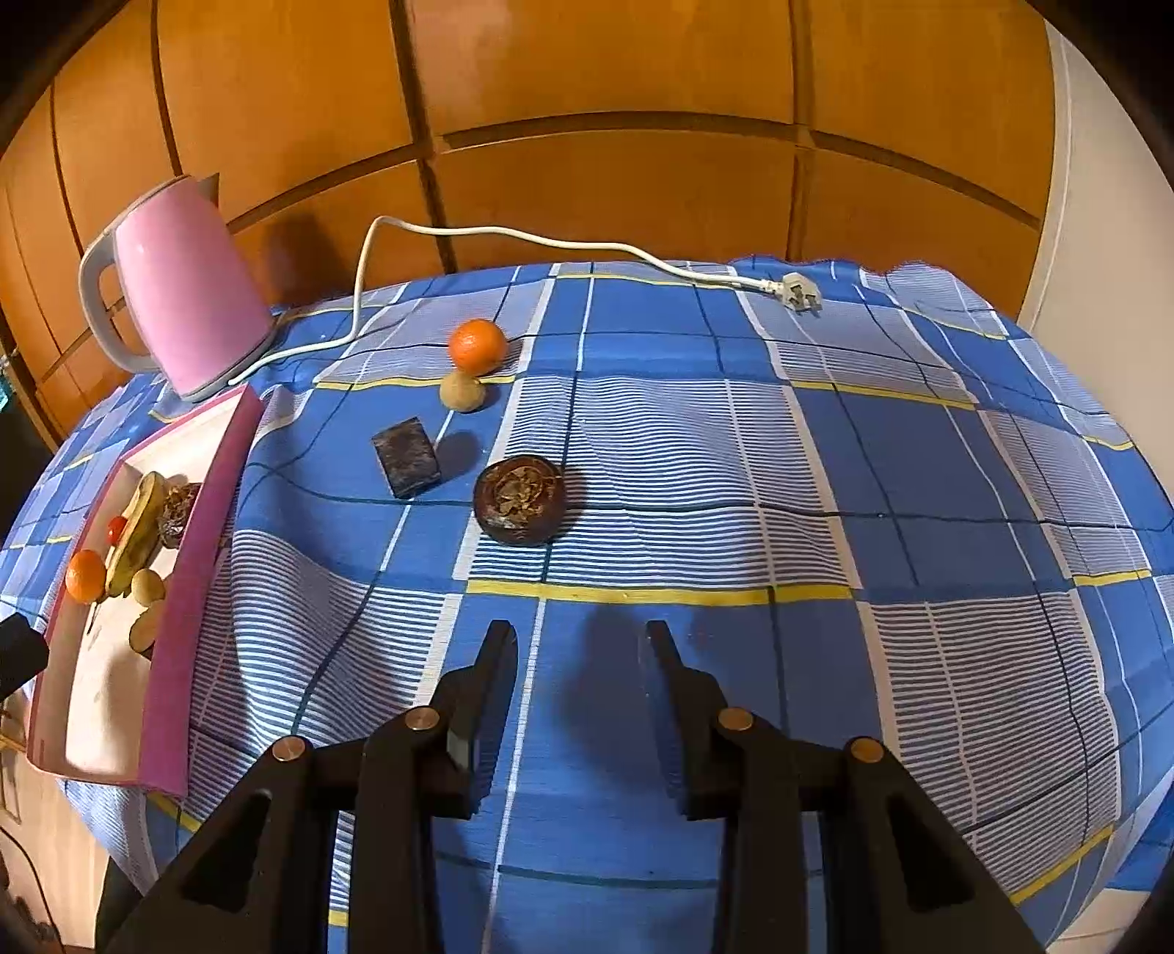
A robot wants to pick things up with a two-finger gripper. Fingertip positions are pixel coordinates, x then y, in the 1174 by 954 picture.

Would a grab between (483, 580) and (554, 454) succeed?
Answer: Yes

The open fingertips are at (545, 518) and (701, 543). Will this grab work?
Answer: No

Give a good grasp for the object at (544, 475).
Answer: [[456, 531], [591, 495]]

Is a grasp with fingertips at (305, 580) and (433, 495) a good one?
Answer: No

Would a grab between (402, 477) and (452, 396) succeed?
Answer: No

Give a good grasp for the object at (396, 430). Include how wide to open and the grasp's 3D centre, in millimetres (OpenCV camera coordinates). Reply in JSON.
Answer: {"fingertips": [[373, 495], [458, 456]], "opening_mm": 49, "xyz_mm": [-84, -19, 223]}

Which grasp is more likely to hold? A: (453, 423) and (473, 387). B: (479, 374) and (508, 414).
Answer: A

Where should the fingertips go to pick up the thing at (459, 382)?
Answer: [[412, 426], [515, 382]]

